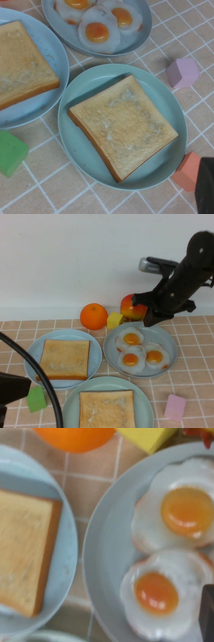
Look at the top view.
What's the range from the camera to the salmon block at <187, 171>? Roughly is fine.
34 cm

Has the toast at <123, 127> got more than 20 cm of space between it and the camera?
yes

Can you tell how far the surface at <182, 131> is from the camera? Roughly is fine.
39 cm

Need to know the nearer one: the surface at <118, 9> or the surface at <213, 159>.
the surface at <213, 159>

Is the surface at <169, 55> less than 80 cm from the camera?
yes

